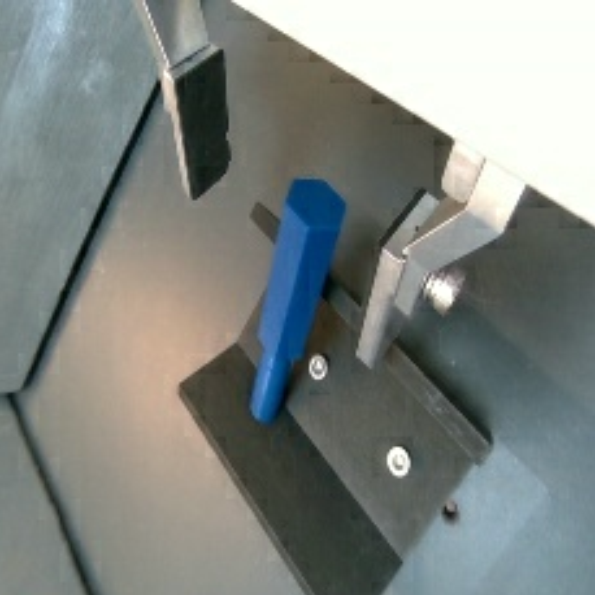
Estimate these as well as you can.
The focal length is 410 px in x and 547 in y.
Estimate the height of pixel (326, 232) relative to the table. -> Relative to the table, the height of pixel (326, 232) is 0.081 meters.
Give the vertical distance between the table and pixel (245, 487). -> Pixel (245, 487) is 0.038 meters above the table.
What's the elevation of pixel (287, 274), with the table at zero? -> Relative to the table, the height of pixel (287, 274) is 0.074 meters.
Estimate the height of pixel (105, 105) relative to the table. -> Pixel (105, 105) is 0.023 meters above the table.
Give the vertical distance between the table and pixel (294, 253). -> Pixel (294, 253) is 0.080 meters above the table.
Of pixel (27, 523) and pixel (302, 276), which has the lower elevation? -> Of pixel (27, 523) and pixel (302, 276), pixel (27, 523) is lower.
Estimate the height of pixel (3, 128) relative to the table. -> Measured up from the table, pixel (3, 128) is at 0.059 meters.
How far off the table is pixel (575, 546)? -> Measured up from the table, pixel (575, 546) is at 0.000 meters.
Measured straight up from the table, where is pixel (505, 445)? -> Pixel (505, 445) is 0.000 meters above the table.
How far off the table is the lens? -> The camera is 0.204 meters above the table.
